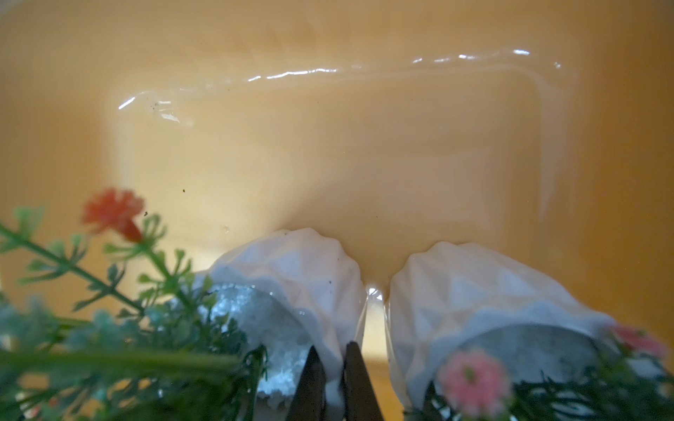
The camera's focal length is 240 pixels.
The distance between the lens and the point at 66,141 is 16.6 cm.
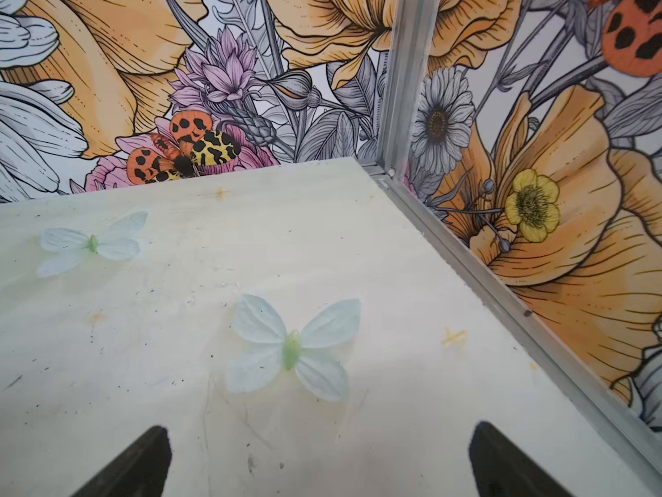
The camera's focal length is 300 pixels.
The distance between the lens and the point at 328,440 is 17.5 cm.
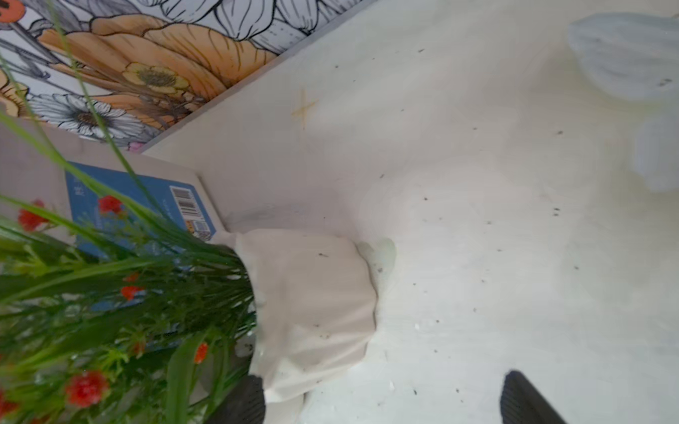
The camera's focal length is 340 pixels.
The distance between the lens and the point at 129,142 is 56.6 cm.
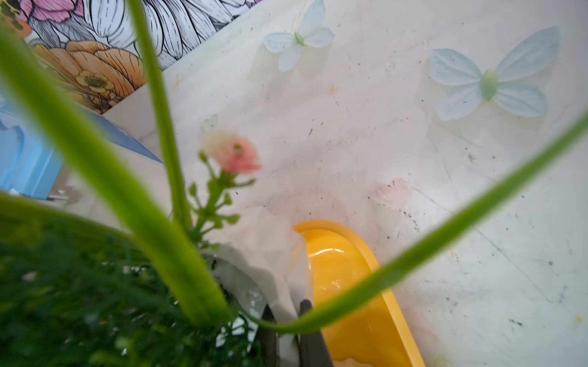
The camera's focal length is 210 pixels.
The distance between the lens and the point at 469,175 is 21.7 cm.
